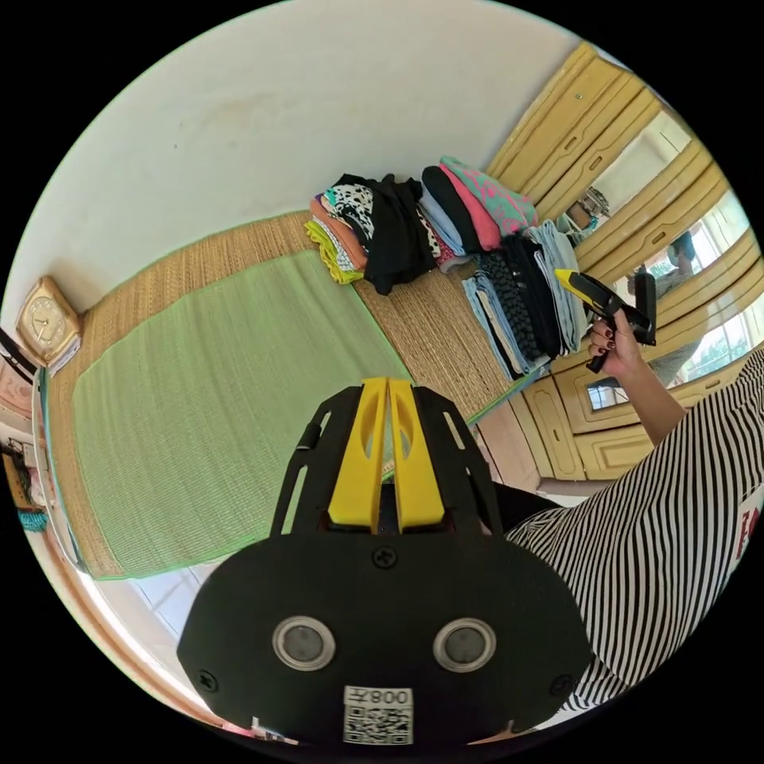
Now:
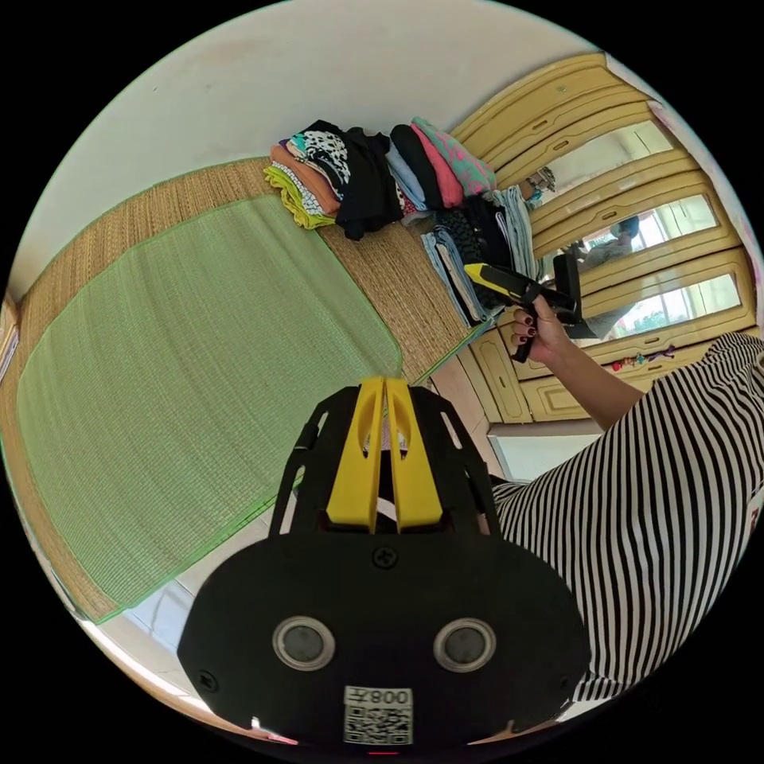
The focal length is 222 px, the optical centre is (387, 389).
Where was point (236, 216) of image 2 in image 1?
[279, 271]
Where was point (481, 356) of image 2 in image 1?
[534, 405]
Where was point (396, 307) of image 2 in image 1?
[428, 360]
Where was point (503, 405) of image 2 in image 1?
[556, 460]
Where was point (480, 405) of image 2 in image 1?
[532, 458]
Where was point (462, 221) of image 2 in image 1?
[501, 264]
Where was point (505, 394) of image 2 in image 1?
[559, 448]
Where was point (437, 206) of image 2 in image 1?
[475, 249]
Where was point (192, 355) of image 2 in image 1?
[230, 395]
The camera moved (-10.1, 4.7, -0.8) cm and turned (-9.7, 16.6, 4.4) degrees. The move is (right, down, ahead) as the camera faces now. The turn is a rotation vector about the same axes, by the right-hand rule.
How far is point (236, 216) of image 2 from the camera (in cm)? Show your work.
Same point in image 1: (279, 271)
Lens distortion: too large to triangulate
Estimated depth: about 38.6 cm
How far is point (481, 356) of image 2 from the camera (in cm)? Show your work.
Same point in image 1: (534, 405)
Lens distortion: too large to triangulate
Estimated depth: about 137.0 cm
